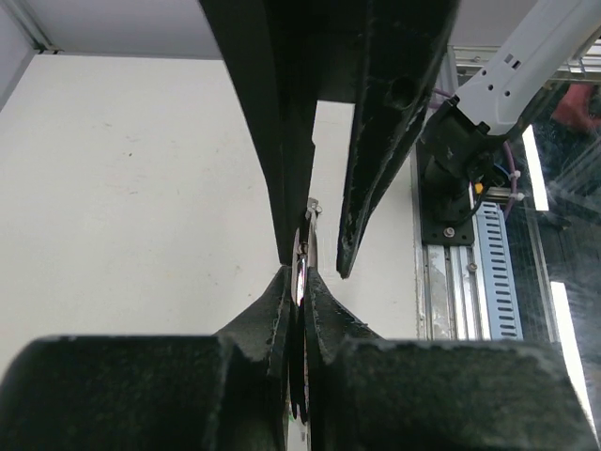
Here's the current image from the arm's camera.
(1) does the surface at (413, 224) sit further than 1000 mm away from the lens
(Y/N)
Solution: N
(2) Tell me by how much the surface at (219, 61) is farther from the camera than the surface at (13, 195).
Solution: 115 mm
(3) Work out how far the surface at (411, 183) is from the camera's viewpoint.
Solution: 543 mm
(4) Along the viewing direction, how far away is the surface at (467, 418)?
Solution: 30 mm
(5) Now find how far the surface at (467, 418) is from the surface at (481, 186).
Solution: 579 mm
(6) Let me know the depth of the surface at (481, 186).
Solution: 544 mm
